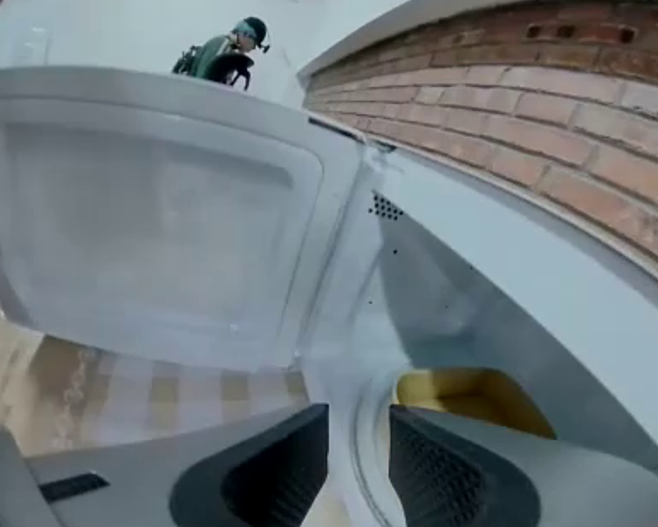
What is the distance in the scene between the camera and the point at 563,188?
283 millimetres

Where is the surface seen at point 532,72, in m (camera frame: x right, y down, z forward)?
(0.363, -0.366, 0.328)

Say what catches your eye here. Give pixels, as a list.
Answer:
- yellow food container (474, 389)
- open door (150, 231)

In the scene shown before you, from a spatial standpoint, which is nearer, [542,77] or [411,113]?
[542,77]

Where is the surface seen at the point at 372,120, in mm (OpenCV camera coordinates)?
(153, -547, 903)

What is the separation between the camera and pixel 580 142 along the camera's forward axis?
25.7cm

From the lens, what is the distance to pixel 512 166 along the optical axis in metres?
0.37

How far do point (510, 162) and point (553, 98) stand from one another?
13.9cm

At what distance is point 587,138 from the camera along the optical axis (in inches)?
9.71

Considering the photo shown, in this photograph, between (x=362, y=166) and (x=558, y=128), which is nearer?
(x=362, y=166)

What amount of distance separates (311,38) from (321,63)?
0.46 m

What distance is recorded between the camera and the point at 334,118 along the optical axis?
131.4cm

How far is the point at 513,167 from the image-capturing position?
0.37 meters

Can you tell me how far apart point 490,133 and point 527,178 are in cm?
13.8

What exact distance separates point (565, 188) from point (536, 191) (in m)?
0.05

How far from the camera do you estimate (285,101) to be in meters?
2.26

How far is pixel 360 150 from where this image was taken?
173mm
